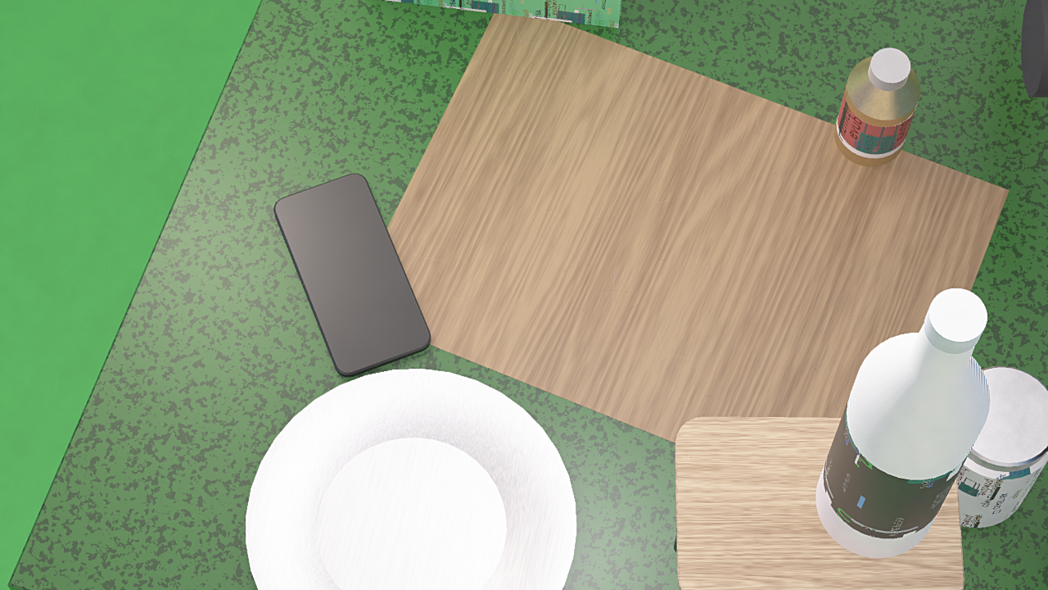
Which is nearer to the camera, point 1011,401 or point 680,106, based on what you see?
point 1011,401

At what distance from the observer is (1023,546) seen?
5.699 feet

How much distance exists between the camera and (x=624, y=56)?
1.899m

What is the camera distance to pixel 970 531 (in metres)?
1.741

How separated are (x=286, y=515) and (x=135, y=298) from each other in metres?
0.217

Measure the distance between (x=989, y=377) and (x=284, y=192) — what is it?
0.569m

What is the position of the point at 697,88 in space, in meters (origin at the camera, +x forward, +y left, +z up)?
(1.888, -0.139, 0.165)

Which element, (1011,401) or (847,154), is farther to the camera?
(847,154)

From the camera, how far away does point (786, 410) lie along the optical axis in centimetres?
177.8

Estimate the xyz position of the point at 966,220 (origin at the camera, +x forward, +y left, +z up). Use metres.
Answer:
(1.843, -0.346, 0.059)

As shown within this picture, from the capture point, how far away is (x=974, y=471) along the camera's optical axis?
1.639 metres

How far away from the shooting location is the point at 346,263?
1.816m

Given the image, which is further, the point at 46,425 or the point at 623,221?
the point at 46,425

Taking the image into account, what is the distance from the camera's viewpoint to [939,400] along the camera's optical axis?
1.279 metres

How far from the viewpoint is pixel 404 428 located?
176.4cm

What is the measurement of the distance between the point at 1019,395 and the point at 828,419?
193 mm

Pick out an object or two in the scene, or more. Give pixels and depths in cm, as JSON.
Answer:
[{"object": "phone", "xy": [352, 275], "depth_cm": 181.2}]

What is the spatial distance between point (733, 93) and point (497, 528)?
411mm
